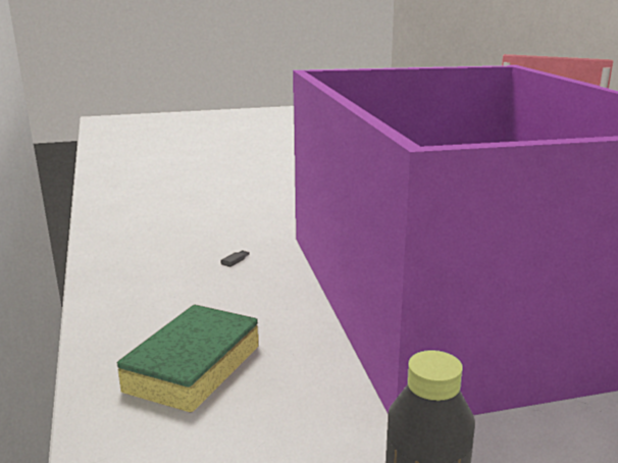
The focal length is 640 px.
Would point <472, 384> be more than 300 millimetres from the camera in this shot?
Answer:
yes
Let me check the distance from the bottle near <428, 455> to the plug near <234, 258>. No need to be exact.
Answer:
roughly 462 millimetres
How much distance separates the camera from point <482, 313>? No need to be exact.
Answer:
roughly 469 millimetres
